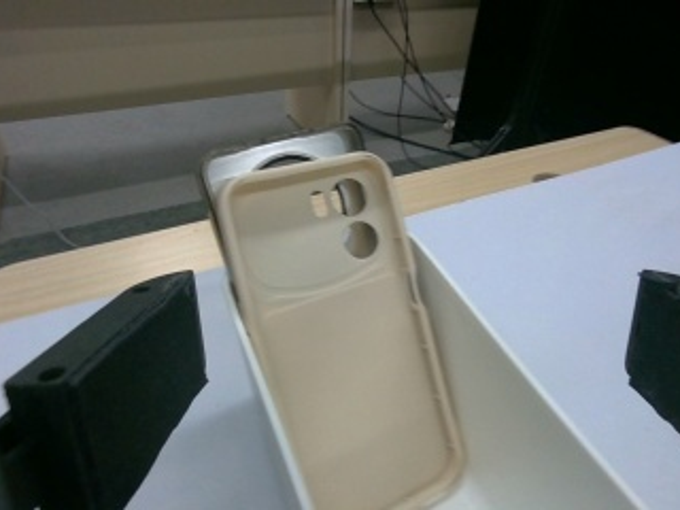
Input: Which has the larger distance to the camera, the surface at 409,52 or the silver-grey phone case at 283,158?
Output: The surface at 409,52
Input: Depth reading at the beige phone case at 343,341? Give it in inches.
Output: 8.5 inches
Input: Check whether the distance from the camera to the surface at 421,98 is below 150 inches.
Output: Yes
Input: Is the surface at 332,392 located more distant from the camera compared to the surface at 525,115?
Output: No
